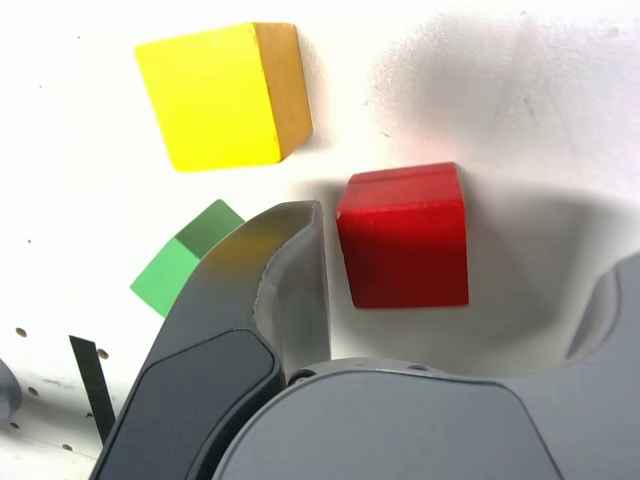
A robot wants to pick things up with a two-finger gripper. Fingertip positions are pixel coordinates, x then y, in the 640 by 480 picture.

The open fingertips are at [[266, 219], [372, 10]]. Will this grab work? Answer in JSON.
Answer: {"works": false, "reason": "slips"}

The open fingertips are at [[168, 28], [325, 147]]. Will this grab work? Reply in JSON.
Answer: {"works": true}

